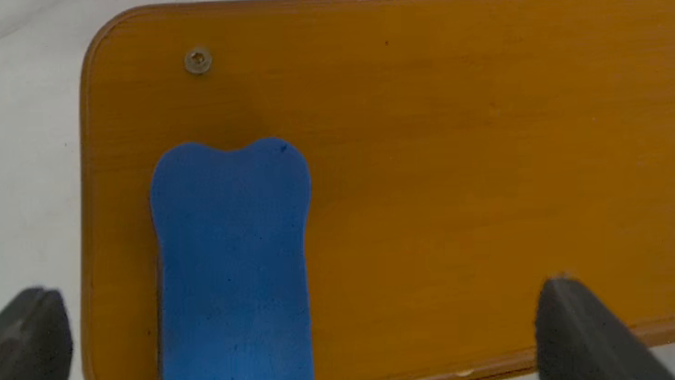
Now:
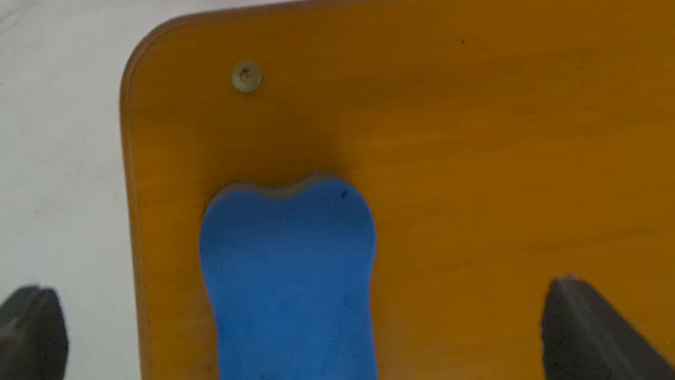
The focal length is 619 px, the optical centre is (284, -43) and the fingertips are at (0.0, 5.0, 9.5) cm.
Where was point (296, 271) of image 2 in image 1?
[239, 214]
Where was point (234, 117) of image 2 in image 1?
[185, 96]
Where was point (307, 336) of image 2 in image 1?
[247, 275]
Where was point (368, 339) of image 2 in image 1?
[302, 283]
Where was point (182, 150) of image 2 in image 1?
[136, 123]
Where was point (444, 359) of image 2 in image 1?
[369, 329]
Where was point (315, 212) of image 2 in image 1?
[258, 164]
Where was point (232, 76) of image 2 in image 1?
[186, 60]
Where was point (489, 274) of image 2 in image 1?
[409, 247]
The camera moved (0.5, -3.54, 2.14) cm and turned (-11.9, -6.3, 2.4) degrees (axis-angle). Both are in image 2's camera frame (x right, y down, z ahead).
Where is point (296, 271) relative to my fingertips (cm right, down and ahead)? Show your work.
Same point in image 1: (239, 214)
Lens distortion: small
Corrected for the turn = (239, 214) rotated by (11.9, 6.3, -2.4) degrees = (316, 73)
Disparity in y = 73 - 271 = -198 px
Pixels from centre = 73 - (-43) = 116 px
Depth = (focal length × move down - pixels from centre × move ahead) / disparity = (619 × (-3.54) - 116 × 2.14) / (-198) = (-2191.26 - 248.24) / (-198) = -2439.5 / (-198) = 12.3 cm
Right of the camera ≈ 0.2 cm
Down from the camera ≈ 5.8 cm
Offset = (right, down, depth) - fingertips = (0.2, 5.8, 12.3) - (0.0, 5.0, 9.5) = (0.2, 0.8, 2.8) cm
Between the fingers? no
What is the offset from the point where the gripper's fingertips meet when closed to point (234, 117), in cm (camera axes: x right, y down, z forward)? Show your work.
Same point in image 1: (185, 96)
Lens distortion: small
Corrected for the turn = (185, 96) rotated by (11.9, 6.3, -2.4) degrees = (259, -33)
Disparity in y = -33 - 117 = -150 px
Pixels from centre = -33 - (-43) = 10 px
Depth = (focal length × move down - pixels from centre × move ahead) / disparity = (619 × (-3.54) - 10 × 2.14) / (-150) = (-2191.26 - 21.4) / (-150) = -2212.66 / (-150) = 14.8 cm
Right of the camera ≈ -1.2 cm
Down from the camera ≈ 3.6 cm
Offset = (right, down, depth) - fingertips = (-1.2, 3.6, 14.8) - (0.0, 5.0, 9.5) = (-1.2, -1.4, 5.3) cm
Between the fingers? no
